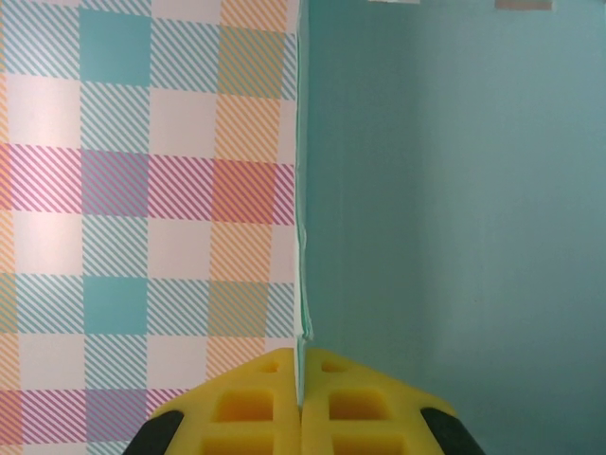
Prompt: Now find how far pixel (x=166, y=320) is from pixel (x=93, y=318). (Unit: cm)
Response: About 10.3 centimeters.

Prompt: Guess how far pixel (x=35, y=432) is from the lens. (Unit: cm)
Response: It's about 55.2 centimeters away.

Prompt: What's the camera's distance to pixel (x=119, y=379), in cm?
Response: The depth is 55.4 centimeters.

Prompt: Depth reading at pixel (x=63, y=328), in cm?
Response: Estimated at 53.2 centimeters.

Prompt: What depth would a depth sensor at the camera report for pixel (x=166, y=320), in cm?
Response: It's roughly 54.8 centimeters from the lens.

